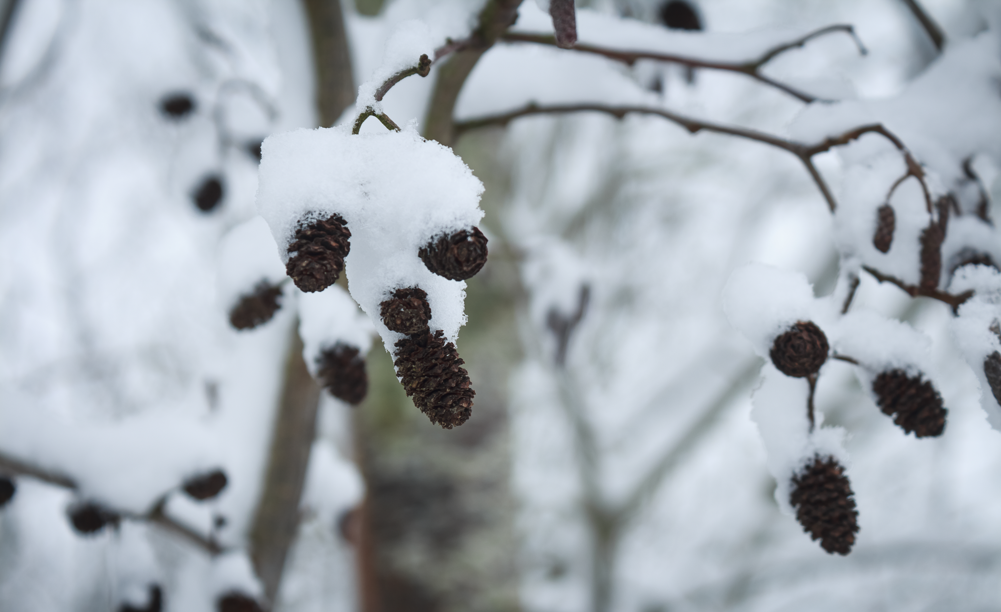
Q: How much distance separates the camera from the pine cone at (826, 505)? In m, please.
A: 0.107 metres
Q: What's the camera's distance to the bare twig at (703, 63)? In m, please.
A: 0.135 metres
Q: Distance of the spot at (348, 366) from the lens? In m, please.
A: 0.123 metres
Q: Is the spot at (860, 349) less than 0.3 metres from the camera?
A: Yes
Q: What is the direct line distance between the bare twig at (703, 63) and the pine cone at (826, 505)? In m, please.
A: 0.084 metres
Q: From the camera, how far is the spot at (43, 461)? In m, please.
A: 0.147 metres
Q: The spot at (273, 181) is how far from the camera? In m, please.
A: 0.085 metres
